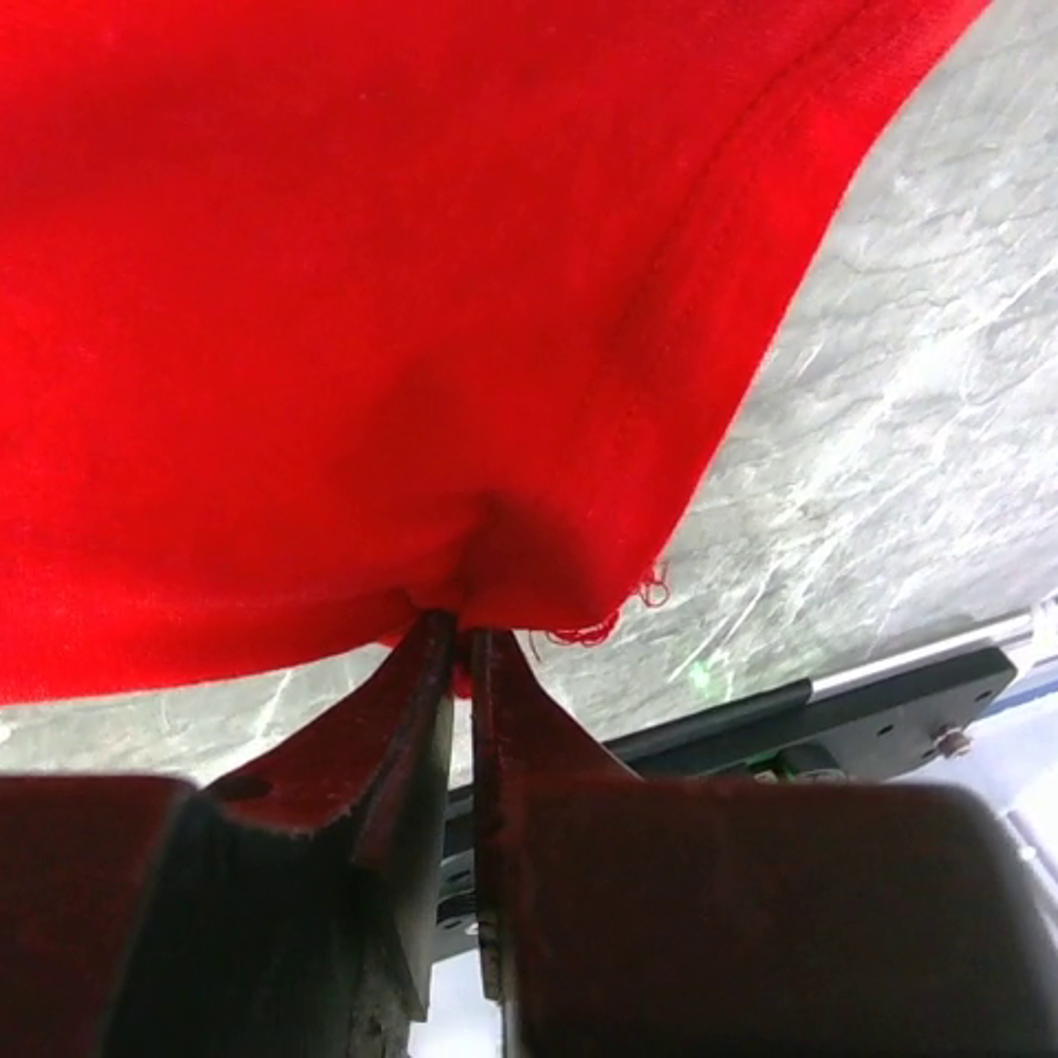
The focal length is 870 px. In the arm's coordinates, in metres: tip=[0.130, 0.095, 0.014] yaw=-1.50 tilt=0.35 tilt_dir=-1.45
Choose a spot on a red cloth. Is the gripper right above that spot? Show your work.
Red cloth: at (221, 336)
Where the gripper would land: (454, 607)
Offset right in the picture: about -0.025 m
Offset up in the picture: about 0.065 m
Picture right, in the arm's axes = (cos(yaw), sin(yaw)) = (cos(-1.50), sin(-1.50)) = (0.071, -0.997)
Picture up, in the arm's axes = (-sin(yaw), cos(yaw)) = (0.997, 0.071)
Move = offset right * picture right + offset up * picture up = -0.025 * (0.071, -0.997) + 0.065 * (0.997, 0.071) = (0.063, 0.030) m
New position = tip + move = (0.130, 0.095) + (0.063, 0.030) = (0.193, 0.125) m
Distance to move = sqrt(0.063^2 + 0.030^2) = 0.070 m
Lined up (within 0.02 m)? 0.070 >= 0.02, so no
